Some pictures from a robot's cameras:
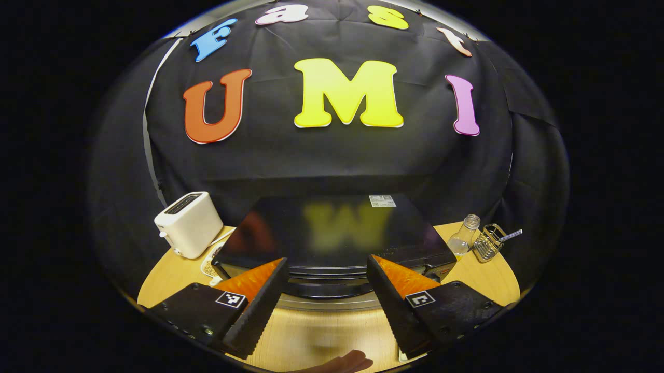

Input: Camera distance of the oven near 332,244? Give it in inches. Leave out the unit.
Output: 7.9
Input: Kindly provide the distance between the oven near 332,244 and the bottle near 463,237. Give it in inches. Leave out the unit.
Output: 10.5
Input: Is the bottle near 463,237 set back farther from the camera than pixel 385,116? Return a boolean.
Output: false
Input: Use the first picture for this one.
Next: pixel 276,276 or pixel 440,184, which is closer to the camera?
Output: pixel 276,276
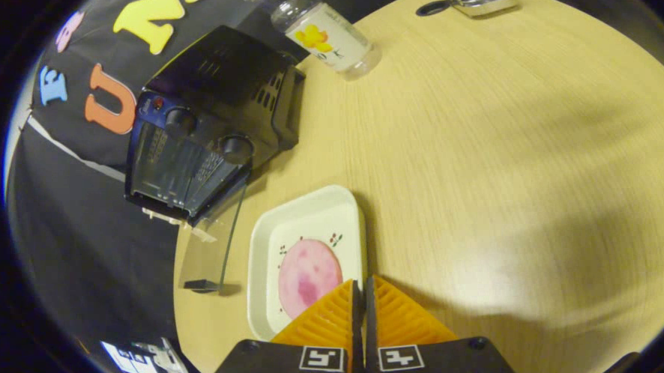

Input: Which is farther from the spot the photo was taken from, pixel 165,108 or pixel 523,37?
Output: pixel 165,108
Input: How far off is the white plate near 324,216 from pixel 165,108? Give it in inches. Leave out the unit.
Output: 8.2
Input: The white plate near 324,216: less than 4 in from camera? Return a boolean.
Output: false
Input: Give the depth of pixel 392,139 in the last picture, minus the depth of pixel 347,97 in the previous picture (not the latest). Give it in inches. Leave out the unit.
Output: -9.4
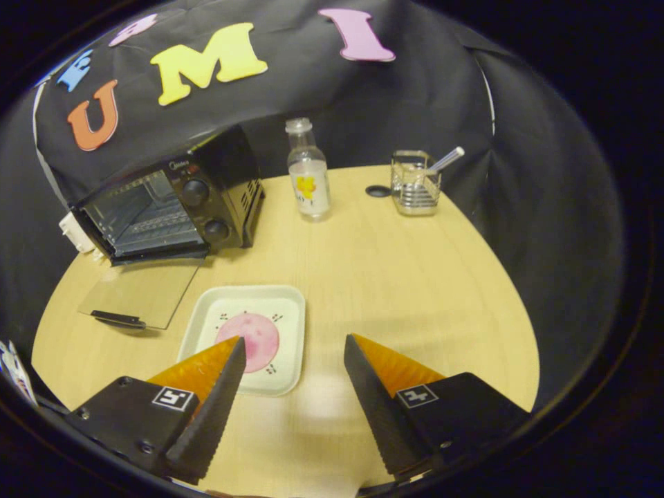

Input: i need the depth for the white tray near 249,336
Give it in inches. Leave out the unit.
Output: 9.0
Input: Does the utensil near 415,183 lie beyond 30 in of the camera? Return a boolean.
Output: false
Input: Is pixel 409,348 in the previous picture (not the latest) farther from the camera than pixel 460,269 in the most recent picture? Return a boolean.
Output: false
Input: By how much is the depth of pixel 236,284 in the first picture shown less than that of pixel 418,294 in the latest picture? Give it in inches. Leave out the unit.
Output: 7.2
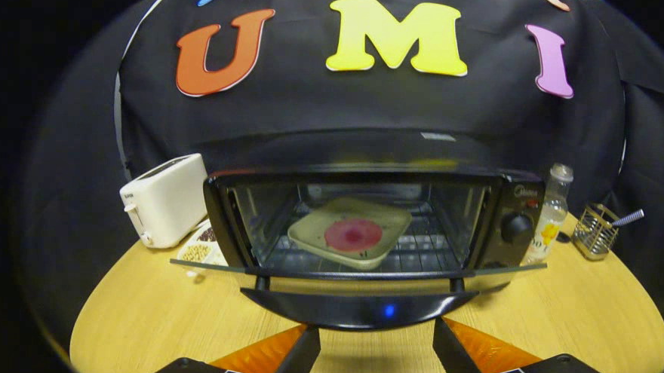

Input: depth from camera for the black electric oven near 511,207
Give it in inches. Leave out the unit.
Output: 6.7
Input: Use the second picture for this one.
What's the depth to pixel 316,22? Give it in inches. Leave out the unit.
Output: 7.4
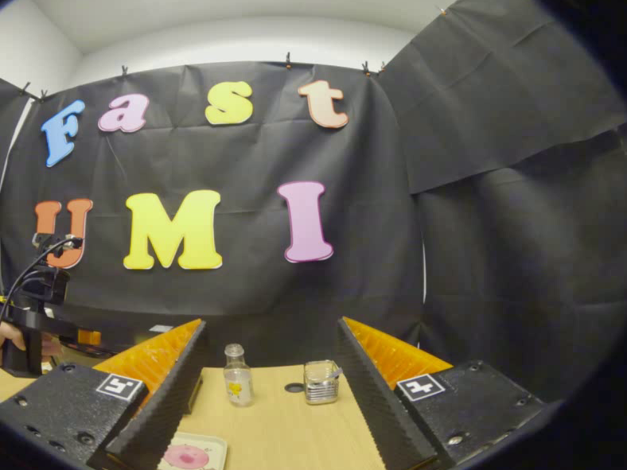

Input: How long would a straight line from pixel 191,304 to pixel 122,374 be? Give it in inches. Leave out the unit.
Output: 30.6
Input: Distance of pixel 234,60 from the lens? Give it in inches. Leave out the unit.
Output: 39.8
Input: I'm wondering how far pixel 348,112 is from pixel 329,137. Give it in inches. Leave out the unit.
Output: 7.5
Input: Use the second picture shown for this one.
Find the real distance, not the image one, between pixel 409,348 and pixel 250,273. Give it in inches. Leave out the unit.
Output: 7.7
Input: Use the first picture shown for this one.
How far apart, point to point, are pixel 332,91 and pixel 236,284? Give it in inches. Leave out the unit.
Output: 20.8
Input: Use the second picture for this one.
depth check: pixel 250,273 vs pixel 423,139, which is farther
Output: pixel 250,273
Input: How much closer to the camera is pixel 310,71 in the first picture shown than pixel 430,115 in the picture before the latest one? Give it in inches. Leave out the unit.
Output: 5.1
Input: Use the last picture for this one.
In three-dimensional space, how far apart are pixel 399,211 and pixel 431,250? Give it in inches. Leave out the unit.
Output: 8.1
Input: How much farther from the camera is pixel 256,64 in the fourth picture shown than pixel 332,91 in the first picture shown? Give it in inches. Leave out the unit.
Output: 4.1
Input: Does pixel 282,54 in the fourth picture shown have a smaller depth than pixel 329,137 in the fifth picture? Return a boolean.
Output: true
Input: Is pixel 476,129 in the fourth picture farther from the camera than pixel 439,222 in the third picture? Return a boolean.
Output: true
